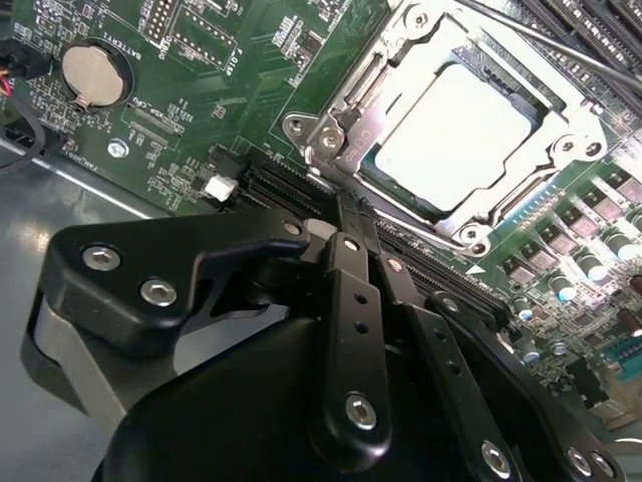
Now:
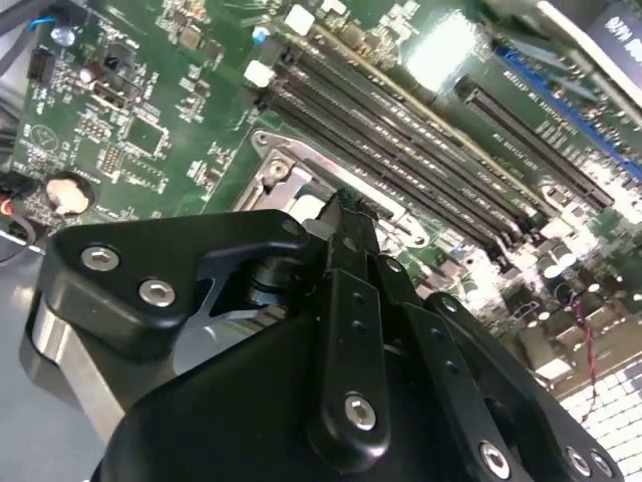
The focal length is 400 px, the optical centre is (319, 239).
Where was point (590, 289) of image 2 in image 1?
out of view
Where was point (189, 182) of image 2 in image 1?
[273, 54]
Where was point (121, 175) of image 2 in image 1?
[173, 44]
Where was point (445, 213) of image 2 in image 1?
out of view
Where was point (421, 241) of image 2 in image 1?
[596, 150]
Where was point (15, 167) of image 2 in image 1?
[16, 33]
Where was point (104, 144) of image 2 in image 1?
out of view
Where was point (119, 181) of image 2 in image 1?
[170, 54]
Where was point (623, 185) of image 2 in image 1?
out of view
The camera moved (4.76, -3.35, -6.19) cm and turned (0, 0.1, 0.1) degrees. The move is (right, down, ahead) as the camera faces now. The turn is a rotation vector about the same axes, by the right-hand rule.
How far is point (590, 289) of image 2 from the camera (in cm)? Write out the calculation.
Match in image 1: out of view, so can't triangulate
Estimated depth ≈ 20.6 cm
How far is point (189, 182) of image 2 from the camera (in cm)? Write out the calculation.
Match in image 1: (273, 54)
Lens distortion: small
With the camera's turn undone = (273, 54) rotated by (0, -0.1, -0.1) degrees = (272, 54)
Parallax in y = 54 − 182 = -128 px
Pixels from centre = 54 − 239 = -185 px
Depth = (focal length × move down − pixels from centre × move ahead) / parallax = (400 × (-3.35) − (-185) × (-6.19)) / (-128) = (-1340 − 1145.15) / (-128) = -2485.15 / (-128) = 19.4 cm
